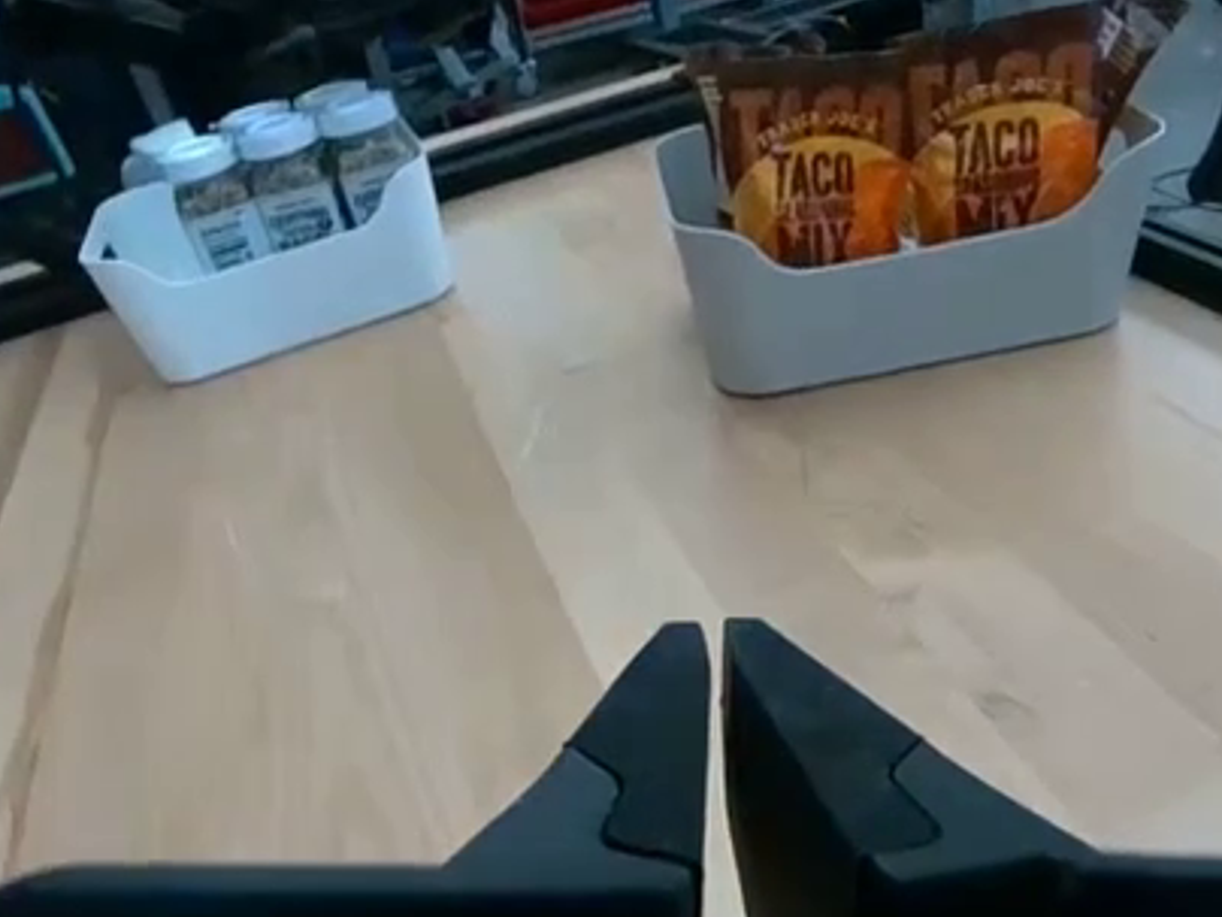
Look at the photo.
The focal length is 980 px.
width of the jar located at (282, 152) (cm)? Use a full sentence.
To grasp the jar located at (282, 152), the gripper must open about 4.4cm.
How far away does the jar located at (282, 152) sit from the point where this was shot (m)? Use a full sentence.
The jar located at (282, 152) sits 0.540m from the camera.
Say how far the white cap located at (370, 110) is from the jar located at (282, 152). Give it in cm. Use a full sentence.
The distance of the white cap located at (370, 110) from the jar located at (282, 152) is about 5.4cm.
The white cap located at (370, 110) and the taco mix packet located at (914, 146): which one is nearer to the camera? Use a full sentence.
The white cap located at (370, 110) and the taco mix packet located at (914, 146) differ in depth, and the closer of them is the taco mix packet.
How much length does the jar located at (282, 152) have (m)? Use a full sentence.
A ruler laid along the jar located at (282, 152) would read about 0.070m.
